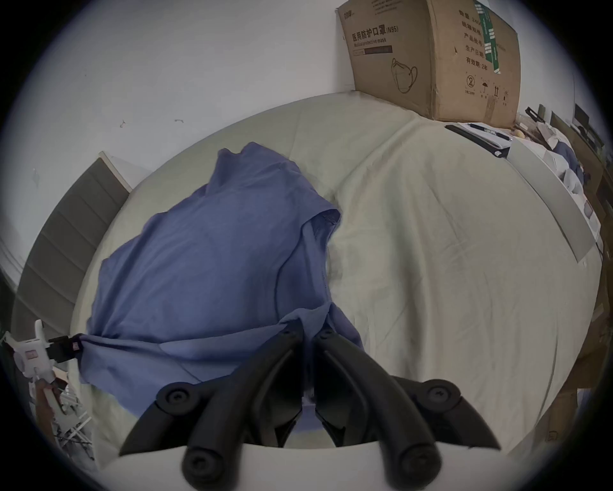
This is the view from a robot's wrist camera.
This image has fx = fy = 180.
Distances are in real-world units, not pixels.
The vector from pixel 340,160 to pixel 222,241 has a length of 211 mm.
Of pixel 408,105 and pixel 366,155, the camera is farther from pixel 408,105.
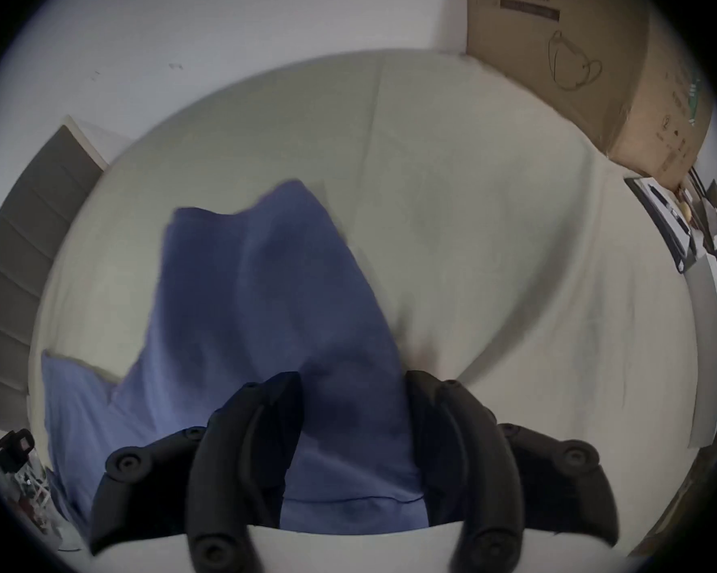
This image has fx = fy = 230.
The vector from pixel 183,146 to pixel 428,142 has a length of 364 mm.
Of pixel 276,234 and pixel 420,393, the camera is farther from pixel 276,234.
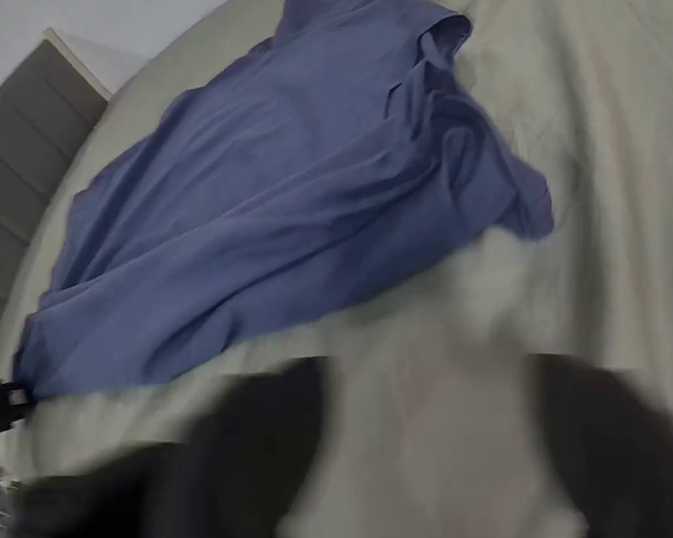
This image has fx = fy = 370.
The vector from pixel 341,296 to pixel 208,302 has a length of 89 mm.
Of pixel 341,296 and pixel 212,59, the camera is farther from pixel 212,59.
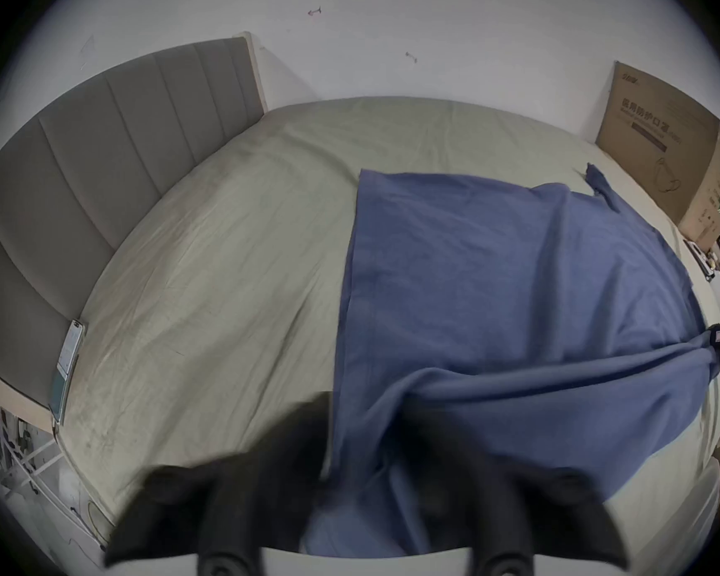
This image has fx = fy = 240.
The vector from pixel 458,382 to pixel 252,268 has a length of 199 mm.
Of pixel 458,382 and pixel 321,337, the camera is farther from pixel 321,337.
